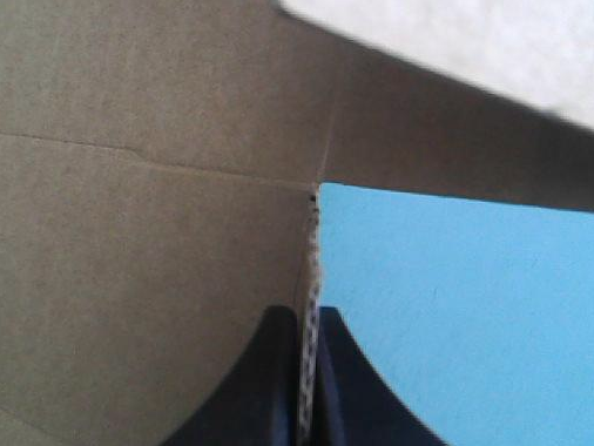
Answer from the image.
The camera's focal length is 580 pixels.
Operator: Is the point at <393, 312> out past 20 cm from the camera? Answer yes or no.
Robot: Yes.
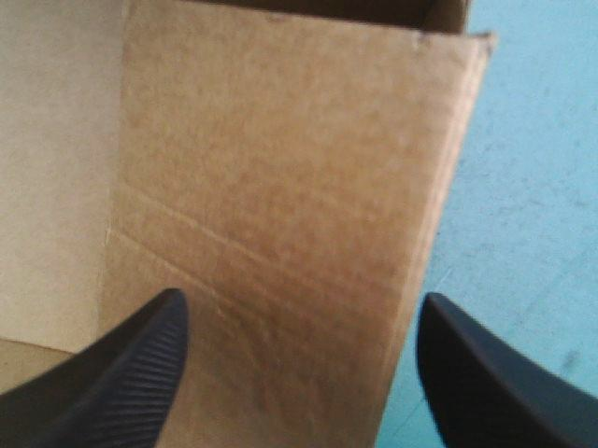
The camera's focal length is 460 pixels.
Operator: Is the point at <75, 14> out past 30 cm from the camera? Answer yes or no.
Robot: No.
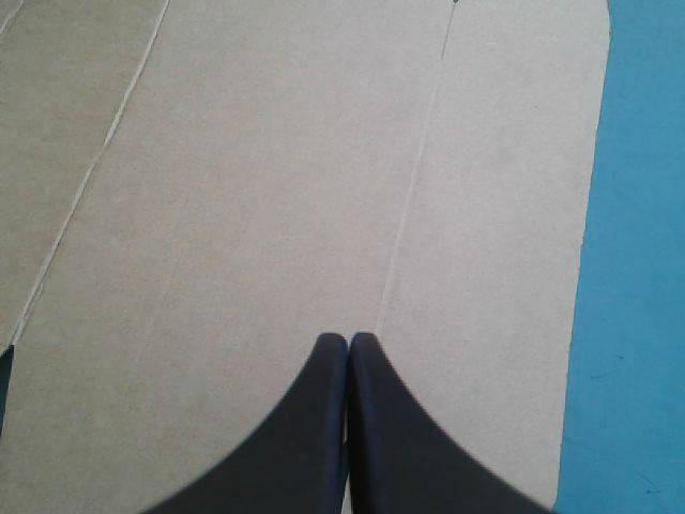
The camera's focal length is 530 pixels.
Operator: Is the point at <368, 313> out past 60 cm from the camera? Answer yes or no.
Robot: No.
